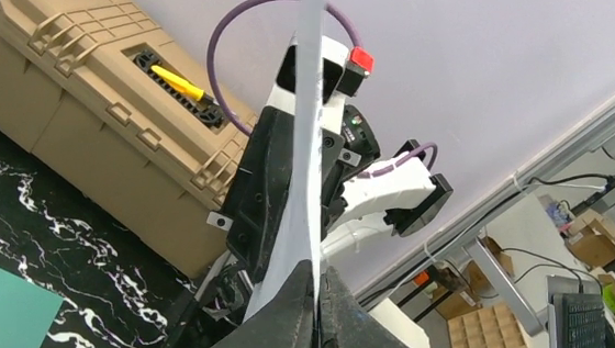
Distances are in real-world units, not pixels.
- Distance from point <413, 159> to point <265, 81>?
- My estimate is 0.334 m.
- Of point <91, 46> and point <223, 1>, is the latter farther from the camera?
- Yes.
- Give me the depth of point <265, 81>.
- The depth is 0.840 m.
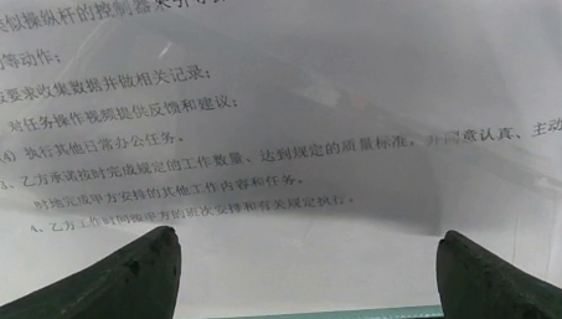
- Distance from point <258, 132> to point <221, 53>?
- My estimate is 0.023 m.
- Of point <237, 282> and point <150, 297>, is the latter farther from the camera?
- No.
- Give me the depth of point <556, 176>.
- The depth is 0.137 m.
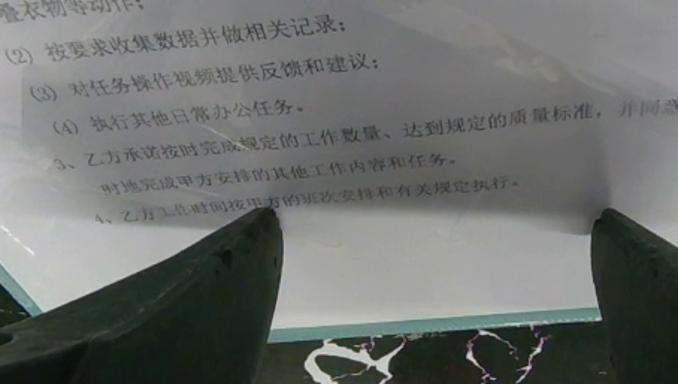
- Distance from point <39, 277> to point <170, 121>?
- My estimate is 0.070 m.
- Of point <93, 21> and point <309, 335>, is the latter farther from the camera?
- Yes.
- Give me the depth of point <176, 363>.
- The depth is 0.099 m.
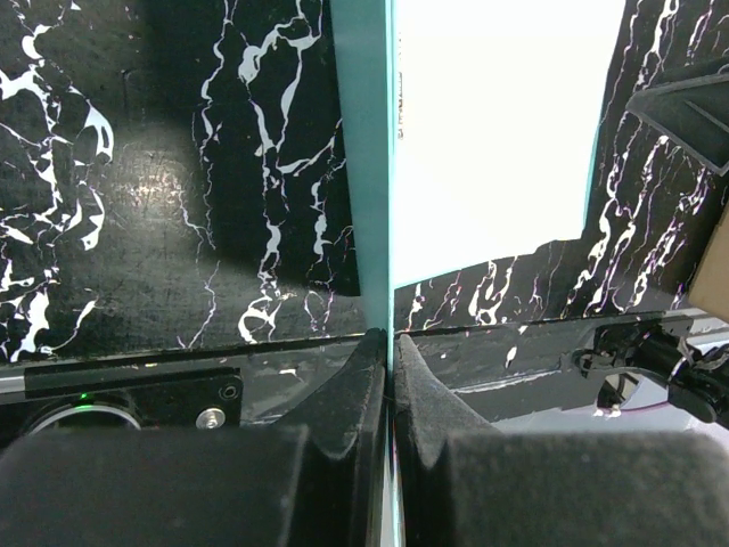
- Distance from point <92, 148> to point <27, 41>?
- My estimate is 0.054 m.
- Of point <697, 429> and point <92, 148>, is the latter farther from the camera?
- No.
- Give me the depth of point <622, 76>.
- The depth is 0.417 m.
